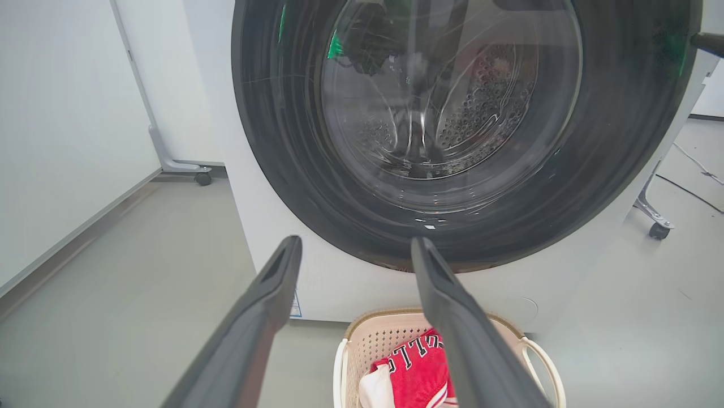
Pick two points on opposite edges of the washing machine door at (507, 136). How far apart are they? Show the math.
Physical size ~ 44.6 cm
Opposite edges: (246, 136), (658, 136)
Size in the image = 658 - 246 = 412 px
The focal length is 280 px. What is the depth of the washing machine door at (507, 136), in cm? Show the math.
Distance from the camera = focal length * physical size / size in the image = 280 * 44.6 / 412 = 30.3 cm
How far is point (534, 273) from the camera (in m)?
0.450
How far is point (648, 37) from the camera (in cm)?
23.5
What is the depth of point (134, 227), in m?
0.858
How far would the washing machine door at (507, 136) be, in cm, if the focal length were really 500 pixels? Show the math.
Distance from the camera = focal length * physical size / size in the image = 500 * 44.6 / 412 = 54.1 cm
